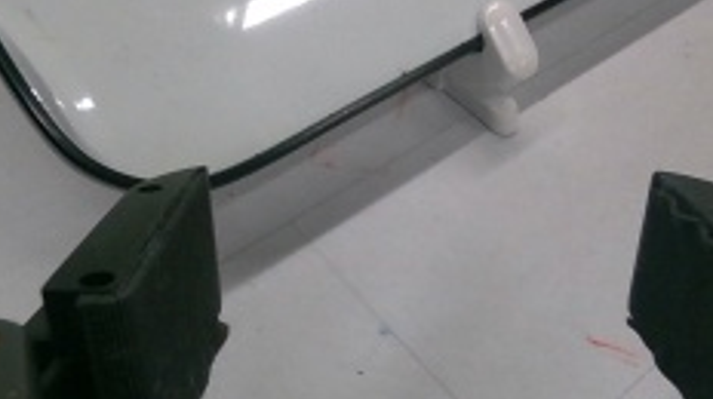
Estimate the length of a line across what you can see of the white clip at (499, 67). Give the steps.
Physical size: about 3.1 cm
Opposite edges: (470, 110), (528, 27)
Apparent size = sqrt((528 - 470)^2 + (110 - 27)^2) = 101 px
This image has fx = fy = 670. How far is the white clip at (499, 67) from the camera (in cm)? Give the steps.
Depth = focal length * physical size / apparent size = 670 * 3.1 / 101 = 20.6 cm
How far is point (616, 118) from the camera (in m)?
0.21
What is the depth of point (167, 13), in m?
0.15
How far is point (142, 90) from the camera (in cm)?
14.5
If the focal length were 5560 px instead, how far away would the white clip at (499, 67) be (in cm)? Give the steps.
Depth = focal length * physical size / apparent size = 5560 * 3.1 / 101 = 170.7 cm
